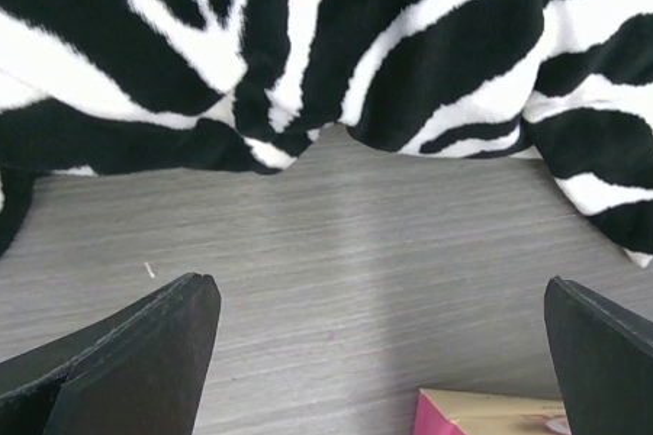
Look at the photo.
Left or right: which way must the jaws travel to line up with the zebra cushion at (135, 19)?
left
If I'm looking through this camera, how far away is the zebra cushion? In inches, please.
8.7 in
